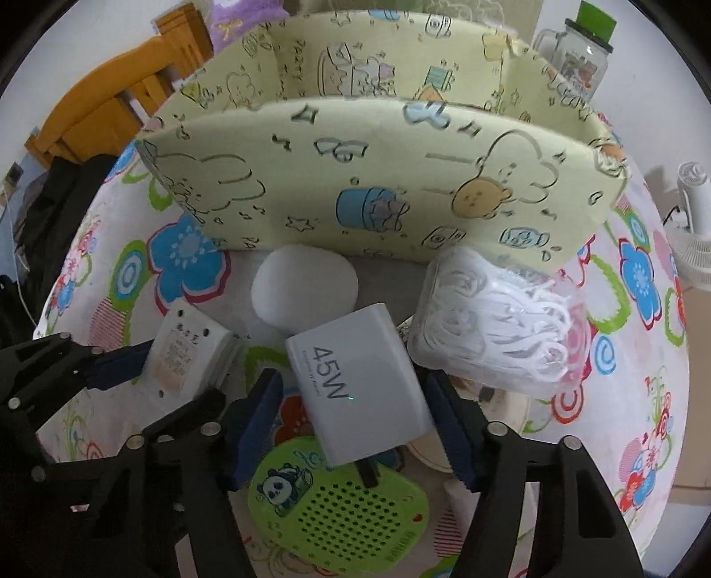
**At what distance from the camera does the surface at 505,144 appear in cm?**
6.1

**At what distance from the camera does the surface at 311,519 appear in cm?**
10.6

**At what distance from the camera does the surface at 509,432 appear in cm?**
6.7

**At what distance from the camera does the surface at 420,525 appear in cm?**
10.1

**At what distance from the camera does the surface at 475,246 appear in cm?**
11.6

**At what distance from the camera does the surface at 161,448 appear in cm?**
5.9

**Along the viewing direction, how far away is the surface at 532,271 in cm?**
12.1

